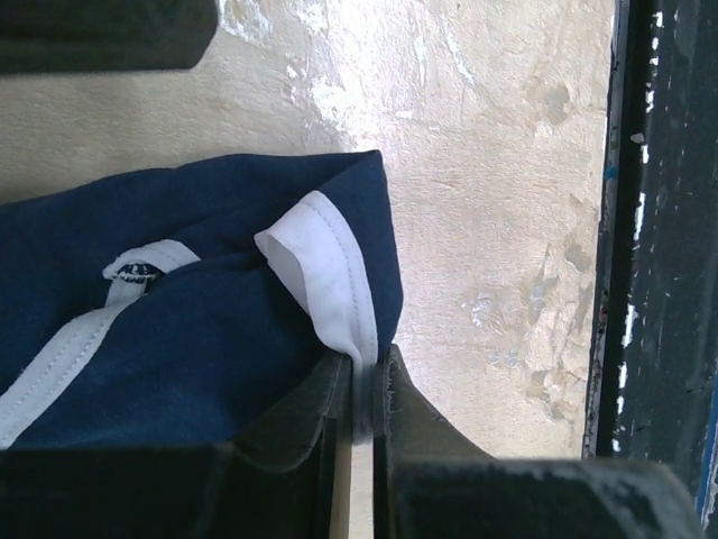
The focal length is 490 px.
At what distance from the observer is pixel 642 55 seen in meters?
0.168

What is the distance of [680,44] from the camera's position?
16.9cm

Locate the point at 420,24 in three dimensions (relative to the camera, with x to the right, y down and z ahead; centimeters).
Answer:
(1.8, -7.3, 14.2)

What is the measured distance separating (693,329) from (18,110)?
0.253 m

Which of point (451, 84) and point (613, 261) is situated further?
point (613, 261)

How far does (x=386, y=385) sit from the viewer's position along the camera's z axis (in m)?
0.103

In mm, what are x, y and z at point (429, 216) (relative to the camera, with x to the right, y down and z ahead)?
(23, -17, 157)

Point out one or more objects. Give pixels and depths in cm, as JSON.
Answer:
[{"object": "black rail", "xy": [684, 225], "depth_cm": 19.0}, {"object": "underwear", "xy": [135, 326], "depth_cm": 11.7}]

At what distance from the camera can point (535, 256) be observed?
0.572 ft

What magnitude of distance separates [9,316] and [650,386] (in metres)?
0.232

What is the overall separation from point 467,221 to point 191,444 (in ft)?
0.350

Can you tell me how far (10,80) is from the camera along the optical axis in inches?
4.56

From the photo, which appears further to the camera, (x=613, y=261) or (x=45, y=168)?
(x=613, y=261)

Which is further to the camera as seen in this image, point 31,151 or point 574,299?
point 574,299

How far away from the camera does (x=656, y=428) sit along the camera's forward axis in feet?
0.696

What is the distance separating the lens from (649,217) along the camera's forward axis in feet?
0.603

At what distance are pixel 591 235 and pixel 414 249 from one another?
7.5 centimetres

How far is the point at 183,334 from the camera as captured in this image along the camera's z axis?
12.3cm
